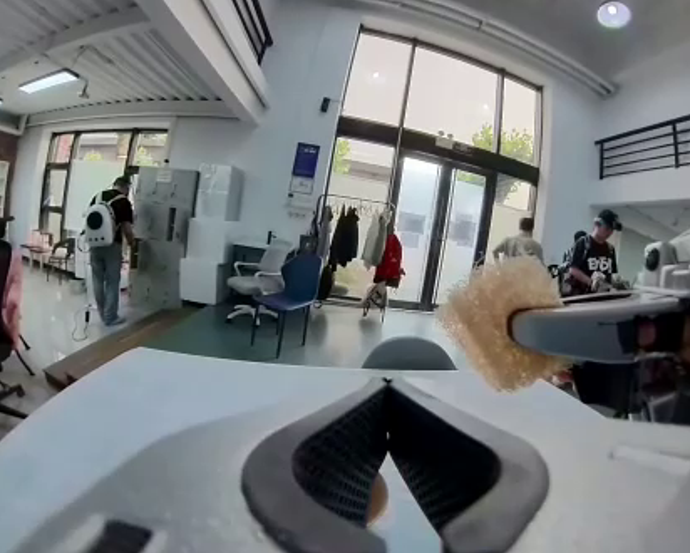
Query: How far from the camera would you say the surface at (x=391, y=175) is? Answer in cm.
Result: 347 cm
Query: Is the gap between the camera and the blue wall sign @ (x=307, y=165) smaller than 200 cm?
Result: no
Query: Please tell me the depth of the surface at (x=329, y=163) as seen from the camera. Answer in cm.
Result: 317 cm
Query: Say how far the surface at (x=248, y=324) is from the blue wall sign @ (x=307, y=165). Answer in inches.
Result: 82 in
